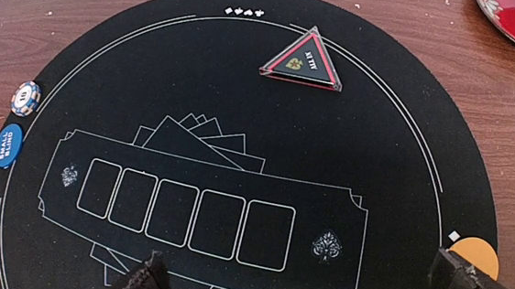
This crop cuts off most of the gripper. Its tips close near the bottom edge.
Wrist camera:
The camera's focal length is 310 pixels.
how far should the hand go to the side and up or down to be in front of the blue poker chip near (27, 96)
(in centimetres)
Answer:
The lateral and vertical move bringing the gripper in line with the blue poker chip near (27, 96) is 28.8 cm left and 0.3 cm up.
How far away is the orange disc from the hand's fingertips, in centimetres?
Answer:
From the fingertips, the distance to the orange disc comes to 16.4 cm.
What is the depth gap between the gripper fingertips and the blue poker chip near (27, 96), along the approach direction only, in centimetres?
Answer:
The along-axis distance from the fingertips to the blue poker chip near (27, 96) works out to 16.5 cm.
